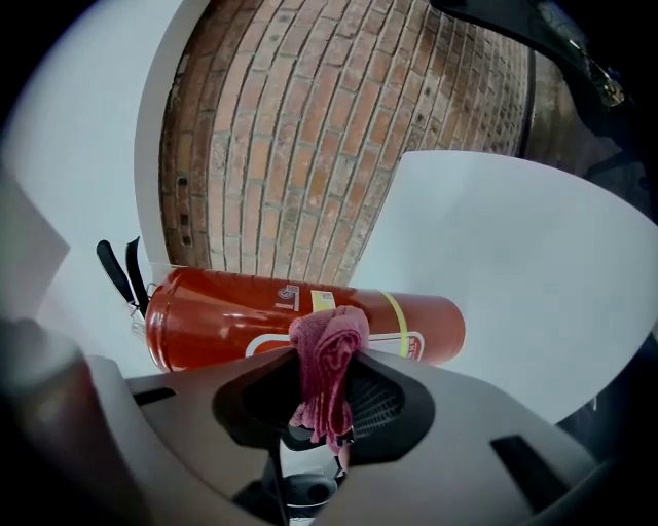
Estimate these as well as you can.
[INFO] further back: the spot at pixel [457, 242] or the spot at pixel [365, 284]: the spot at pixel [365, 284]
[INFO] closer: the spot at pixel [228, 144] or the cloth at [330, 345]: the cloth at [330, 345]
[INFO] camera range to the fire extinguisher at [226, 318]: 11.3 cm
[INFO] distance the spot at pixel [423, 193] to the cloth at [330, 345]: 39.2 cm
